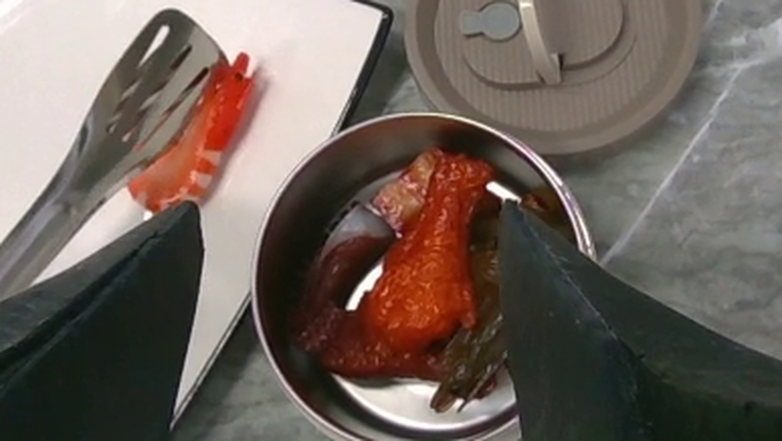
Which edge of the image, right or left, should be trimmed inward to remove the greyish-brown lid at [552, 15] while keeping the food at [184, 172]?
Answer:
right
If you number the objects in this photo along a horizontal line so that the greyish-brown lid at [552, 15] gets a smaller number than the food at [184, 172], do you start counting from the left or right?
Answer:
right
